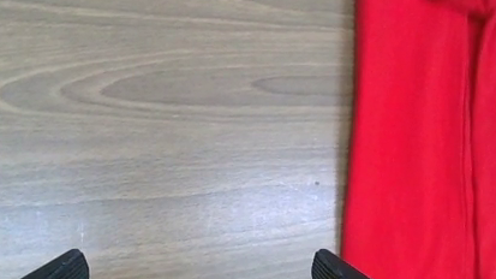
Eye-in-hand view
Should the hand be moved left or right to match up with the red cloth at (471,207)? Confirmed: right.
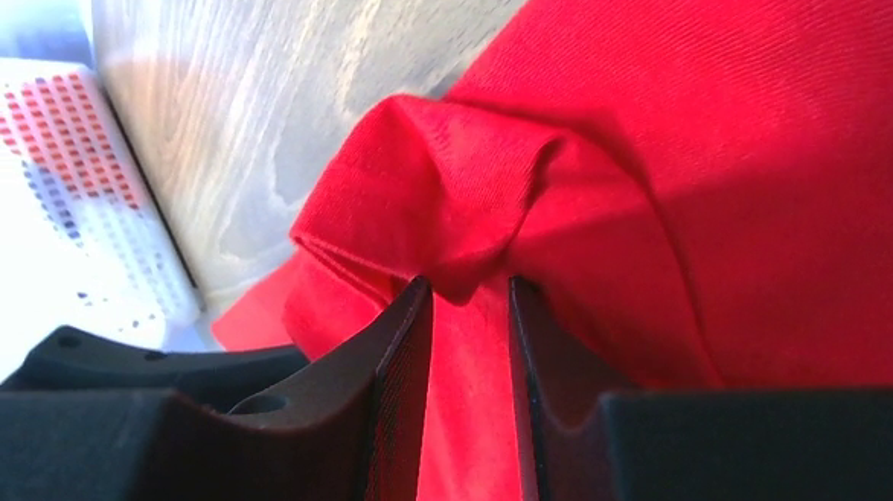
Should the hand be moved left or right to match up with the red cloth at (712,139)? Confirmed: right.
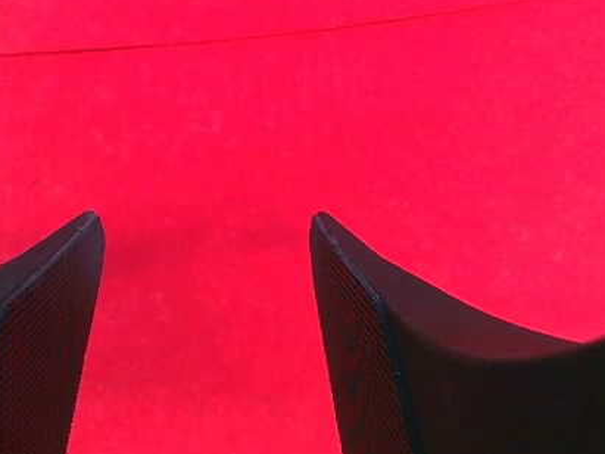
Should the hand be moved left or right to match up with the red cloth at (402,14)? Confirmed: right.
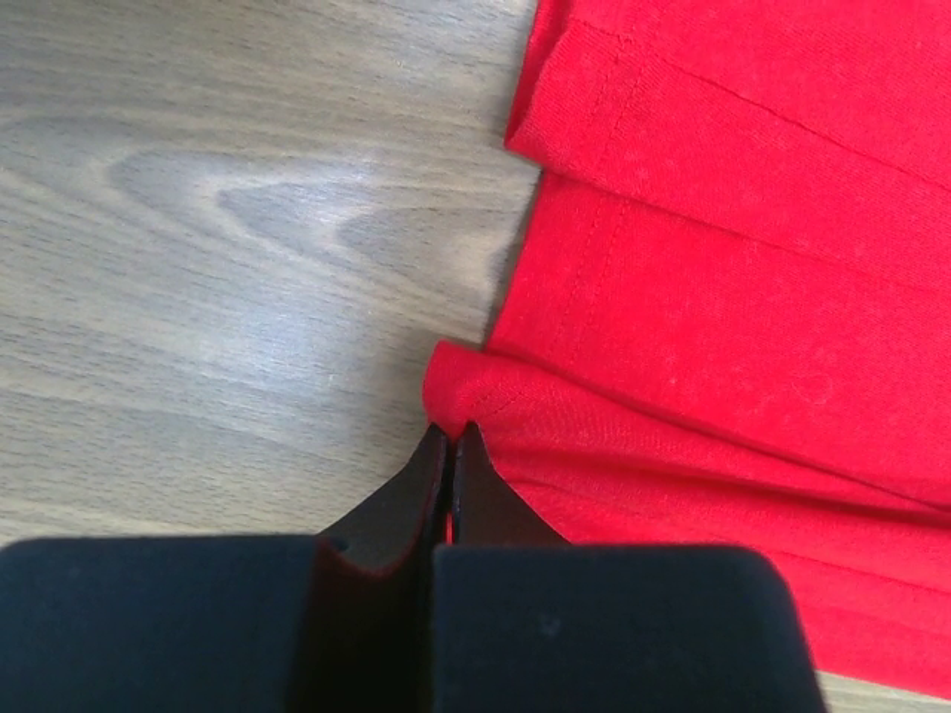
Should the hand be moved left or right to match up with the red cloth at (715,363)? Confirmed: right.
